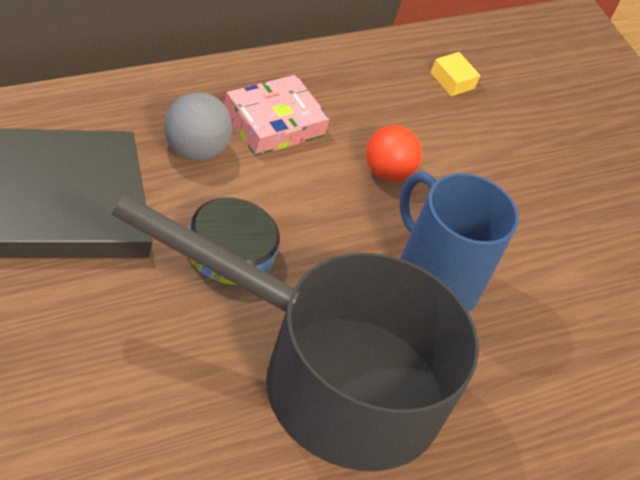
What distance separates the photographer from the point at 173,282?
1402 mm

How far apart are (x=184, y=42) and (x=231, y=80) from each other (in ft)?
1.699

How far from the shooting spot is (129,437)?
1282 mm

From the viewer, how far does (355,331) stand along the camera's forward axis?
141.2 centimetres

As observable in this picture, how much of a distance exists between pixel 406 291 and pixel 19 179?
0.370 metres

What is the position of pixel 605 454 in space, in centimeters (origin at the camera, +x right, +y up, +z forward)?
(26.1, -19.6, 139.6)

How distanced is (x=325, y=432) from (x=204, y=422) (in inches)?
4.20

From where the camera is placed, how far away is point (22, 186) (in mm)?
1399

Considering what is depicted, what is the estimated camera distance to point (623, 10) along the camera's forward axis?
3342 millimetres

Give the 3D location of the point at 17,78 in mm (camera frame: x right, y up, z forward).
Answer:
(-397, 212, 2000)

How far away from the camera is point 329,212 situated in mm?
1508

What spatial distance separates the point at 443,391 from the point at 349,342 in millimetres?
97

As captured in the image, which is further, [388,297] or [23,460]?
[388,297]

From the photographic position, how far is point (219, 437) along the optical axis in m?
1.305

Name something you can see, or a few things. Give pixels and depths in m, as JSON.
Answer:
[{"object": "ball", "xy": [198, 126], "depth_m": 1.460}]

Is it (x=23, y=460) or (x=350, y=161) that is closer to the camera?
(x=23, y=460)

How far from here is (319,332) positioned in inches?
55.16
